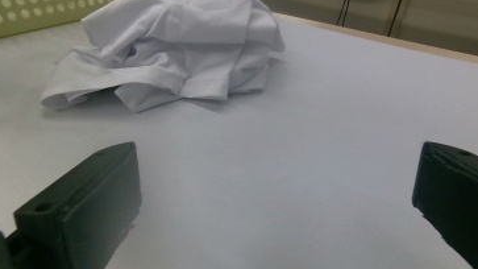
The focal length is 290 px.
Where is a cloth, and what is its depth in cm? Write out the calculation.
Location: (169, 40)
Edge pixels: (68, 54), (278, 28)
Size in the image = sqrt((278 - 68)^2 + (54 - 28)^2) = 212 px
True size: about 18.1 cm
Distance from the camera = focal length * true size / size in the image = 290 * 18.1 / 212 = 24.8 cm
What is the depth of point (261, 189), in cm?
17.6
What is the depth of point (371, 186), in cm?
18.1
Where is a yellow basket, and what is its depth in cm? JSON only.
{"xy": [42, 0], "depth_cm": 37.1}
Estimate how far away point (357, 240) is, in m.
0.150
